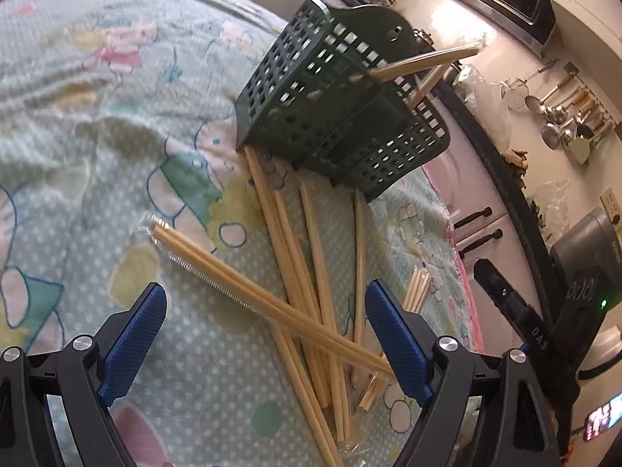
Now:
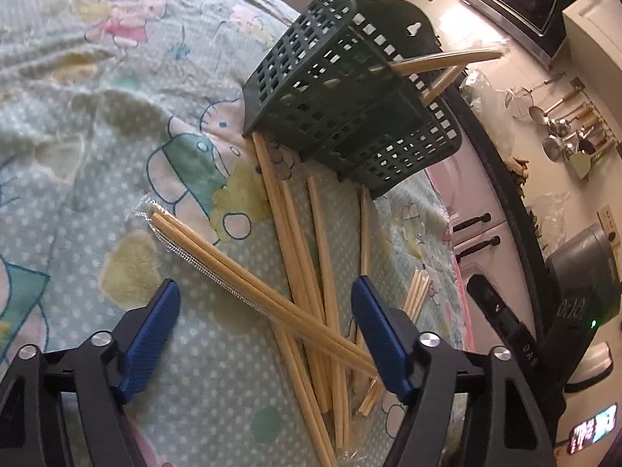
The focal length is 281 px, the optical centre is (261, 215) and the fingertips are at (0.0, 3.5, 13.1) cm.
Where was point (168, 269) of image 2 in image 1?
[170, 276]
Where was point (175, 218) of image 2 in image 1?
[175, 230]
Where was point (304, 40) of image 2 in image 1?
[286, 56]
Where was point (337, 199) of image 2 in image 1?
[331, 204]
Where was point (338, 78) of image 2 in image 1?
[320, 89]
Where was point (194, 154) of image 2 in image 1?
[190, 171]
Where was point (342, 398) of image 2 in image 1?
[341, 393]
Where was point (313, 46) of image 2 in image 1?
[294, 61]
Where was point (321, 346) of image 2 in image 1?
[318, 344]
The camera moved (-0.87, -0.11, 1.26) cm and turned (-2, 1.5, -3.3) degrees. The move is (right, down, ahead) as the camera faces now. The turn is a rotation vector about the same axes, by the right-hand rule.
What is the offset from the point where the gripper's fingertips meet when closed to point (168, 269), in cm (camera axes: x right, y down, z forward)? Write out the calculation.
In image 1: (170, 276)
Lens distortion: small
Without the rotation = (170, 276) rotated by (2, -1.5, 3.3) degrees = (159, 261)
Shift in x = 159 - 168 = -9 px, too small to triangulate
Depth by eye ≈ 12.0 cm
Right of the camera ≈ -4.2 cm
Down from the camera ≈ 2.4 cm
Offset = (right, down, depth) - fingertips = (-4.2, 2.4, 12.0) - (0.0, 3.5, 13.1) = (-4.2, -1.1, -1.1) cm
Would closing now pinch that exact spot? maybe
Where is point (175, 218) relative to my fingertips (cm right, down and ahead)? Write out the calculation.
In image 1: (175, 230)
Lens distortion: small
Without the rotation = (175, 230) rotated by (2, -1.5, 3.3) degrees = (167, 215)
Shift in x = 167 - 175 = -8 px, too small to triangulate
Depth by eye ≈ 13.2 cm
Right of the camera = (x - centre x) · depth / focal length = (175 - 261) · 13.2 / 281 = -4.0 cm
Down from the camera = (y - centre y) · depth / focal length = (218 - 215) · 13.2 / 281 = 0.1 cm
Offset = (right, down, depth) - fingertips = (-4.0, 0.1, 13.2) - (0.0, 3.5, 13.1) = (-4.0, -3.4, 0.1) cm
Would closing now pinch that exact spot? no
